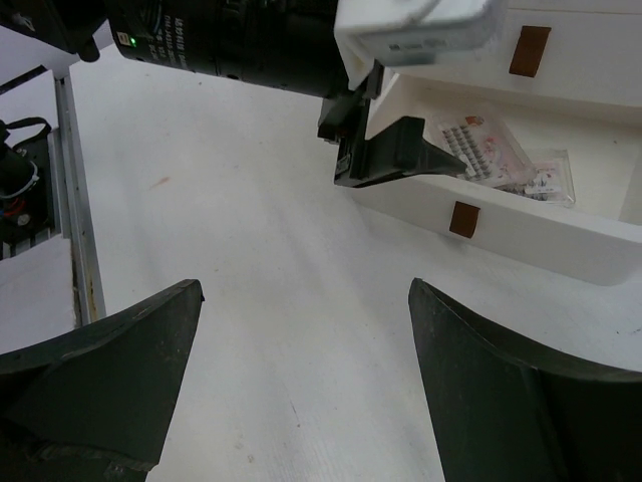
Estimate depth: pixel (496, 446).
78 millimetres.

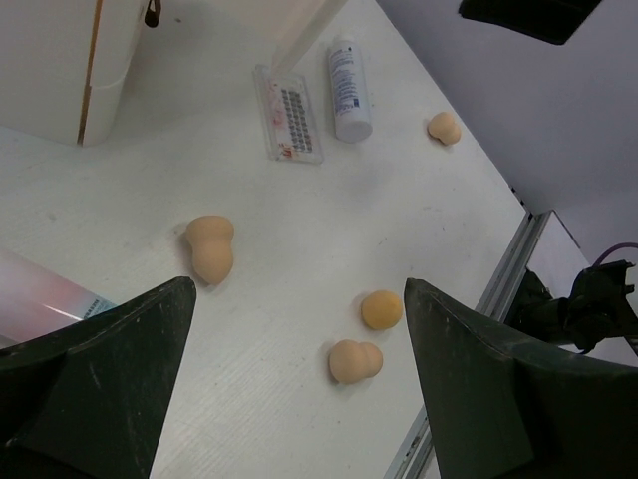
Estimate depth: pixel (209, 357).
312 millimetres.

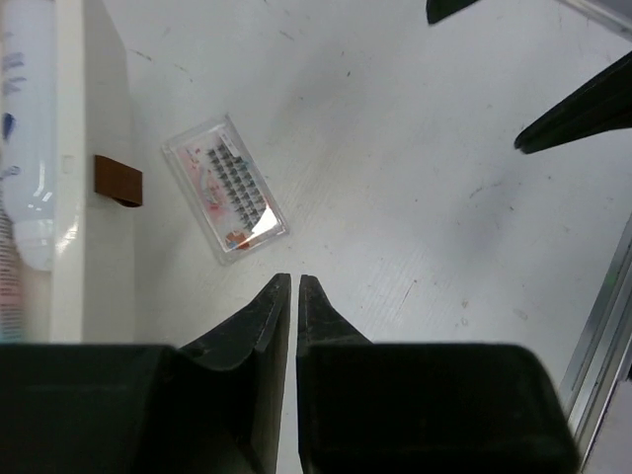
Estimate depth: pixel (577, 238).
358 millimetres.

